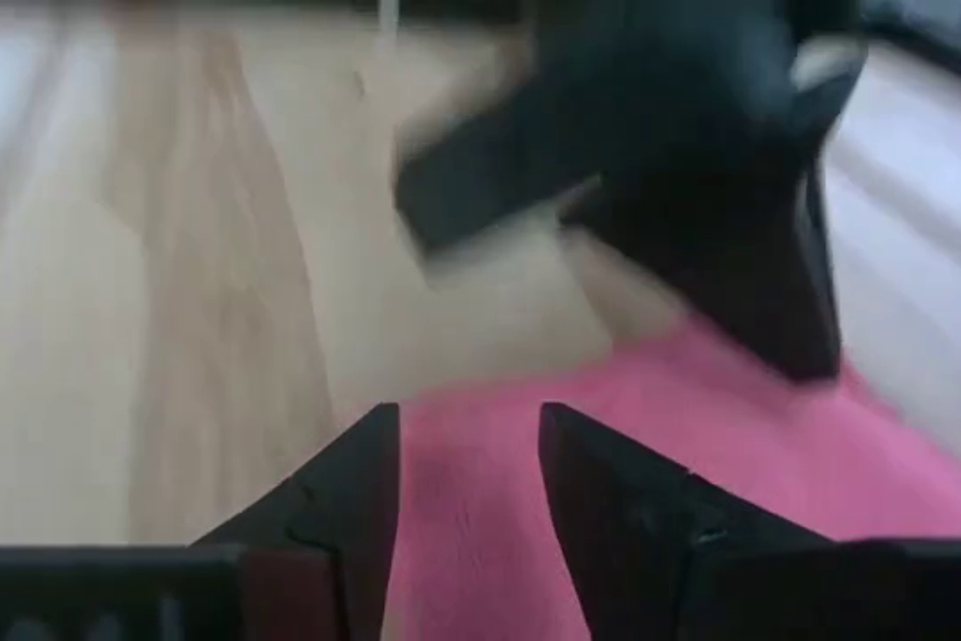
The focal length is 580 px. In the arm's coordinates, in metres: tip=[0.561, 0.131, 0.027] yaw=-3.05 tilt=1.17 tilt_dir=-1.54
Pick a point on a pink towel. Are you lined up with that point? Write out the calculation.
Pink towel: pixel (801, 447)
Spot straight below the gripper: (438, 515)
Offset right in the picture ~ 0.104 m
Offset up in the picture ~ 0.028 m
Picture right, in the arm's axes = (cos(yaw), sin(yaw)) = (cos(-3.05), sin(-3.05)) = (-0.996, -0.091)
Picture up, in the arm's axes = (-sin(yaw), cos(yaw)) = (0.091, -0.996)
Move = offset right * picture right + offset up * picture up = 0.104 * (-0.996, -0.091) + 0.028 * (0.091, -0.996) = (-0.101, -0.037) m
Target = tip + move = (0.561, 0.131) + (-0.101, -0.037) = (0.460, 0.094) m
Distance to move = sqrt((-0.101)**2 + (-0.037)**2) = 0.108 m
Lined up (within 0.02 m)? 0.108 >= 0.02, so no
